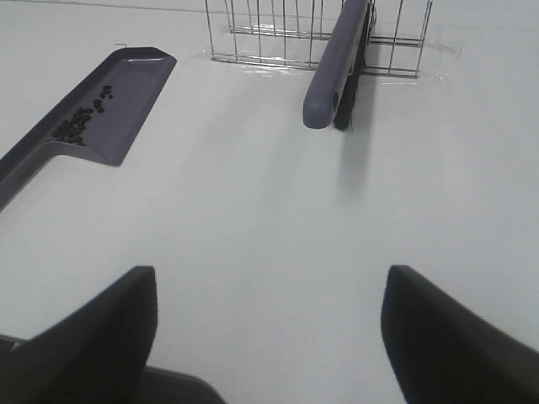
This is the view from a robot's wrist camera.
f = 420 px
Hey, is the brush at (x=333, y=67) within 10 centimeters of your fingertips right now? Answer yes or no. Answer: No.
